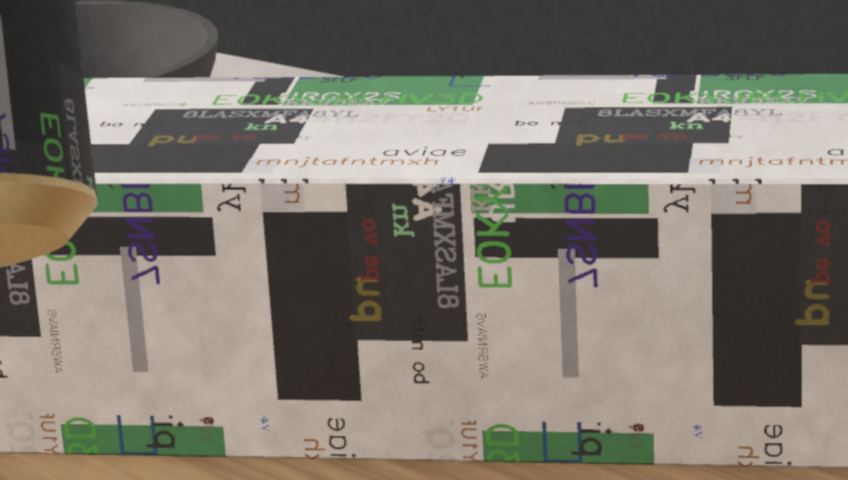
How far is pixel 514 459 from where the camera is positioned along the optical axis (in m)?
0.519

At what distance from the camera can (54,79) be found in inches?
11.73

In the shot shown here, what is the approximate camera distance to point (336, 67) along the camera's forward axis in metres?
2.831

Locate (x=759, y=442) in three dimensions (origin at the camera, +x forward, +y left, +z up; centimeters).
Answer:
(51.0, -6.8, -4.1)

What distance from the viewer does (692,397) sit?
50.8cm

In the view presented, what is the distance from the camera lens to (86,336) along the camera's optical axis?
0.523 m

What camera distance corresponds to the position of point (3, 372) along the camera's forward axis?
529 millimetres

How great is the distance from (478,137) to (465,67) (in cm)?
229.2

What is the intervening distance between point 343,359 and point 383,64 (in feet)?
7.634

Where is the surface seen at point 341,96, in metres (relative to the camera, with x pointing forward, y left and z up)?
(0.551, 0.018, 0.032)

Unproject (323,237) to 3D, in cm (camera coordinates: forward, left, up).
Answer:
(50.7, 2.0, 0.1)

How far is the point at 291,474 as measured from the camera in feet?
1.709

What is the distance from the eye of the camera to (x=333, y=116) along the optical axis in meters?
0.539

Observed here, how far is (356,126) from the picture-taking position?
0.532m

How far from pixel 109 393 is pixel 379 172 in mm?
77

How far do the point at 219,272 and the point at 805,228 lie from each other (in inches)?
4.69

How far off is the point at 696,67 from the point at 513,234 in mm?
2286

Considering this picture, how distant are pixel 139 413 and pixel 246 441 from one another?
23mm
